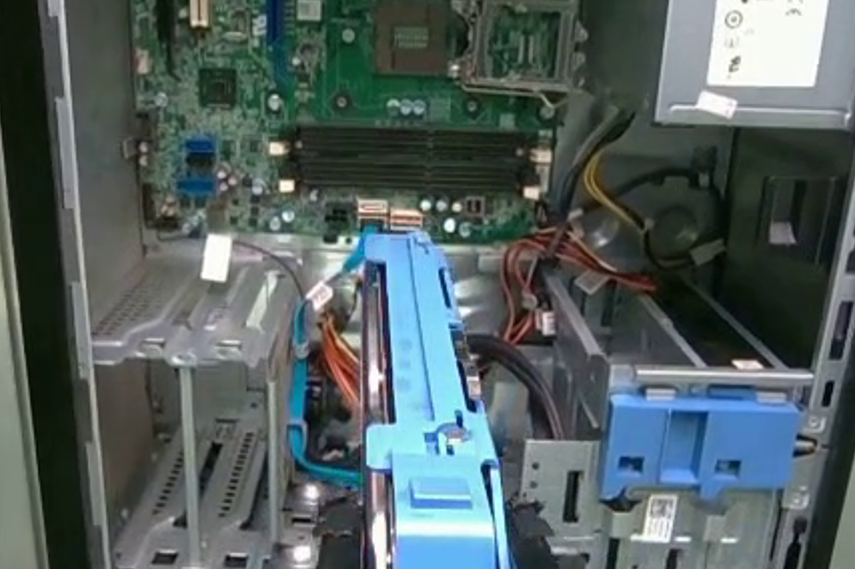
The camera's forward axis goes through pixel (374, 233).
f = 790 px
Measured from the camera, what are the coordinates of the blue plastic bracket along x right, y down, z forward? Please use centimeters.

[14.4, 8.7, 34.1]

